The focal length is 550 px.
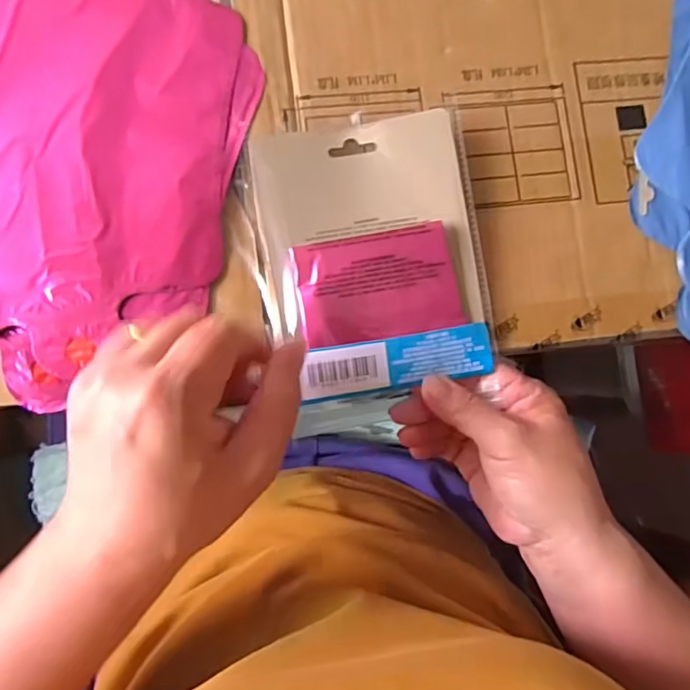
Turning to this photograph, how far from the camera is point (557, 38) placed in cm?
34.1

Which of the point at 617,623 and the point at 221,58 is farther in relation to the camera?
the point at 221,58

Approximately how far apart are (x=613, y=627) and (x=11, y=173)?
0.397m

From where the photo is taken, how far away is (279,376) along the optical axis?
8.97 inches

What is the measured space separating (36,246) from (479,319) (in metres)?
0.244

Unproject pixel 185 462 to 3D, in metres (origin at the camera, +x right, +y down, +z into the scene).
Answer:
(-0.058, 0.043, 0.200)

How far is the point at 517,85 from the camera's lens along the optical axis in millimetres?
336

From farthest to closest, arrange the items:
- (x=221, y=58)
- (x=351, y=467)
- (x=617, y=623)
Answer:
(x=351, y=467) > (x=221, y=58) > (x=617, y=623)

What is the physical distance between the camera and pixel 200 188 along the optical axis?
307mm

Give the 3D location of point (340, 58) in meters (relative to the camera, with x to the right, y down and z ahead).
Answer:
(-0.003, -0.169, 0.325)

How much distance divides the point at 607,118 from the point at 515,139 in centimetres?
6.1

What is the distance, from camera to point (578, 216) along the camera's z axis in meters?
0.330

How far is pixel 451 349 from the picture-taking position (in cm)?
30.6

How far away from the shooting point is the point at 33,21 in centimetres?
31.0

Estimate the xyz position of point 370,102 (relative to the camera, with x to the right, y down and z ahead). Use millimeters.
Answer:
(15, -143, 326)

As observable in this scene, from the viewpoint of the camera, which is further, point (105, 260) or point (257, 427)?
point (105, 260)

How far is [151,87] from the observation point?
12.14 inches

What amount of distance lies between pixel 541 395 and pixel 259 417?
16.5cm

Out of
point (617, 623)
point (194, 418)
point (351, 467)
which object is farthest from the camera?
point (351, 467)

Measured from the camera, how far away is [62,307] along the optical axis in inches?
11.33

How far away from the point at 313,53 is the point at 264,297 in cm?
14.7

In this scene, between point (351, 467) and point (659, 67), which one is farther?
point (351, 467)

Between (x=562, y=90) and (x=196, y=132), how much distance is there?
222mm
